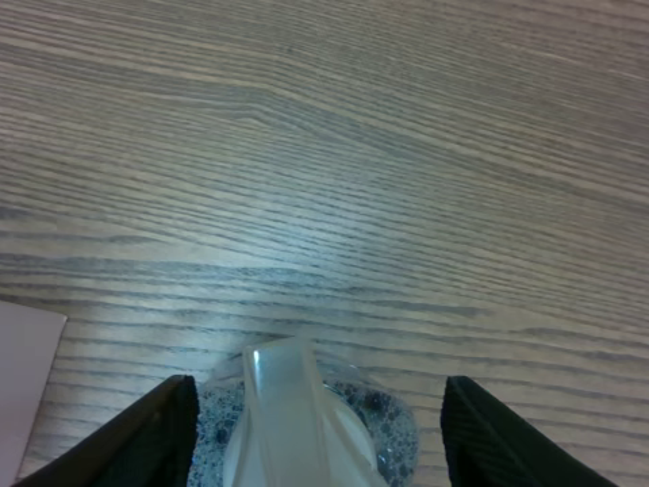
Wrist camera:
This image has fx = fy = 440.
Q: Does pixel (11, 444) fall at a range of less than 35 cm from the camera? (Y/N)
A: Y.
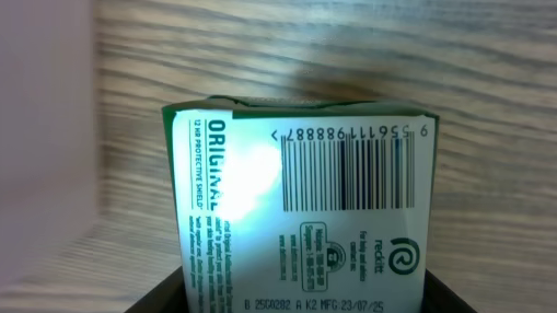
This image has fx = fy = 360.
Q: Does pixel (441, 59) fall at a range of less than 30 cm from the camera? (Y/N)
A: Y.
